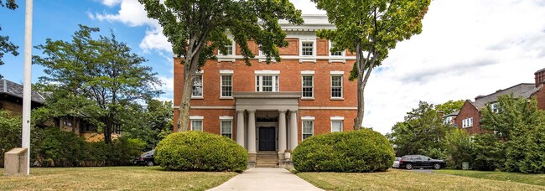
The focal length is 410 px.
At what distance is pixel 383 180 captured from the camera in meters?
13.2

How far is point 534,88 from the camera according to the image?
138 ft

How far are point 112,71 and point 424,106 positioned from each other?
3026cm

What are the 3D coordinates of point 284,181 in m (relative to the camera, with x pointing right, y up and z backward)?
(0.40, -2.80, -13.34)

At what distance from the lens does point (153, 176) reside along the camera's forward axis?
1361 cm

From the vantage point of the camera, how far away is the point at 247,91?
29359 mm

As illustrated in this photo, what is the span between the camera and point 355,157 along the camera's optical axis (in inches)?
711

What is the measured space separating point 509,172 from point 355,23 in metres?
11.9

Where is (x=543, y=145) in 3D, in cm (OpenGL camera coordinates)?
(1380, -254, -2084)

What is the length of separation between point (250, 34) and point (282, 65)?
790 cm

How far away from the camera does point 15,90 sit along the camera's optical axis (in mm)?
31781

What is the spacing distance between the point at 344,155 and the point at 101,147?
19389 millimetres

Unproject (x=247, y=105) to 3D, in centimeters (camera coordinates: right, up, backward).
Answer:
(-167, -65, -2764)

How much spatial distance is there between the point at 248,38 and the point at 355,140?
949 cm

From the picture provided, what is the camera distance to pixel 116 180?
11.6m

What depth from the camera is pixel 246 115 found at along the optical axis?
29.5 meters

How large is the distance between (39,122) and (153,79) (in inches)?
337

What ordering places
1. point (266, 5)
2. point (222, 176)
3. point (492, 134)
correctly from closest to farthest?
1. point (222, 176)
2. point (266, 5)
3. point (492, 134)

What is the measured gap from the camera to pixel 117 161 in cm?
3094

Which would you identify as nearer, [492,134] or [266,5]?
[266,5]

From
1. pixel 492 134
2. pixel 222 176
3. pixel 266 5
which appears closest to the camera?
pixel 222 176

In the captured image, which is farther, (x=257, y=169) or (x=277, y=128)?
(x=277, y=128)
